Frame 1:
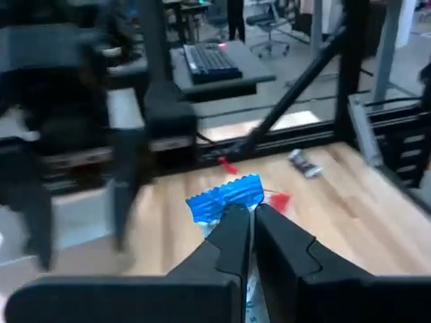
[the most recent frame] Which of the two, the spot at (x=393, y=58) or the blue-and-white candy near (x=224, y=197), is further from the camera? The spot at (x=393, y=58)
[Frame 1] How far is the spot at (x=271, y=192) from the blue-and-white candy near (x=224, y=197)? 41.7 cm
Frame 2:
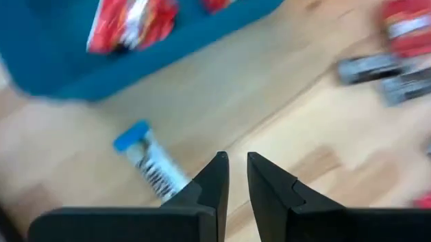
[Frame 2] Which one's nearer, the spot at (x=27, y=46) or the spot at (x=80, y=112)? The spot at (x=27, y=46)
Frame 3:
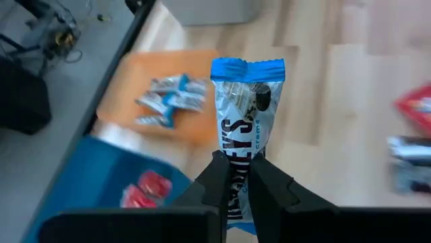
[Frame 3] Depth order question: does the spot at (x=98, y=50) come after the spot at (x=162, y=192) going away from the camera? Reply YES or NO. YES
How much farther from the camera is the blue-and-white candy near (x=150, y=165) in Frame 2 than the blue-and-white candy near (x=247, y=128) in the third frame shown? 10.2 cm
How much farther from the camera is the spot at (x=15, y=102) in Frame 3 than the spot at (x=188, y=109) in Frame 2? 157.5 cm
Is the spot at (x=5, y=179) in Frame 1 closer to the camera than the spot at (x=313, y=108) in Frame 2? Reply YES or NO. YES
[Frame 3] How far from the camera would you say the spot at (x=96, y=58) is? 214.1 cm
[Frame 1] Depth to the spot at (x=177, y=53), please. 118.7 cm
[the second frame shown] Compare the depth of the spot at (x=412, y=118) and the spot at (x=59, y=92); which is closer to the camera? The spot at (x=59, y=92)
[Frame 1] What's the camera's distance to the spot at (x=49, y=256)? 17.5 cm
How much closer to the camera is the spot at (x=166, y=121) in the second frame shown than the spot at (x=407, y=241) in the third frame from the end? 17.6 cm
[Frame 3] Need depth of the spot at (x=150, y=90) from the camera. 39.2 cm
